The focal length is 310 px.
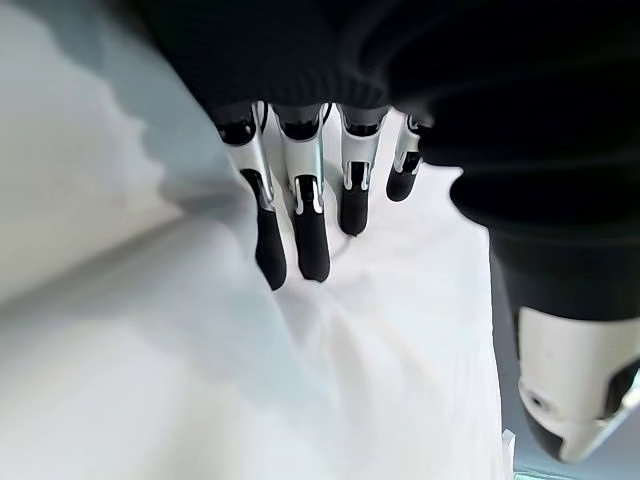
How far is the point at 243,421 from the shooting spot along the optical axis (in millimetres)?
105

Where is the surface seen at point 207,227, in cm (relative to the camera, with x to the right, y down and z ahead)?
(-3.8, -1.0, 10.0)

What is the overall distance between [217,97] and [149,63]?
0.016 meters

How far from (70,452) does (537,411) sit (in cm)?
11.4

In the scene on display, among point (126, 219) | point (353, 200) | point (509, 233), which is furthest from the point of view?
point (353, 200)

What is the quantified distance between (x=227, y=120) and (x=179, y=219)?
0.035 m

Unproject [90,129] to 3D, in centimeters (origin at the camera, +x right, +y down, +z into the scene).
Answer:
(-5.4, -2.9, 7.1)

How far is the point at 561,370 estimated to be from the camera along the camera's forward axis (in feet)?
0.238

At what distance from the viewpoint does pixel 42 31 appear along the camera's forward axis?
0.059 m

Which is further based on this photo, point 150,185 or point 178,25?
point 150,185

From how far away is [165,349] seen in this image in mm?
88

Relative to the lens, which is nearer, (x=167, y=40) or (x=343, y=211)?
(x=167, y=40)

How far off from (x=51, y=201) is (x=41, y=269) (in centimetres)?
1.6

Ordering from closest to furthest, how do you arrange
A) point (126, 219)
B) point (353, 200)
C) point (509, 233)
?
point (509, 233) → point (126, 219) → point (353, 200)

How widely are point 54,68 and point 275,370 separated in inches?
4.22

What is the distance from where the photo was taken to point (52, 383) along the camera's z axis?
6.6 cm

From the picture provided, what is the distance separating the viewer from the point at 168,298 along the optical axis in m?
0.089

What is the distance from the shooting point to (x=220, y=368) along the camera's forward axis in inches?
4.03

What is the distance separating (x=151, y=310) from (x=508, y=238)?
88mm

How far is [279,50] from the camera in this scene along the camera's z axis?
0.200 ft

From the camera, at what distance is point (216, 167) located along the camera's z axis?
10.0cm

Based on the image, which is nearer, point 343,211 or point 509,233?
point 509,233

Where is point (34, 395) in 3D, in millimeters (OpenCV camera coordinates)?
(-60, 28, 64)
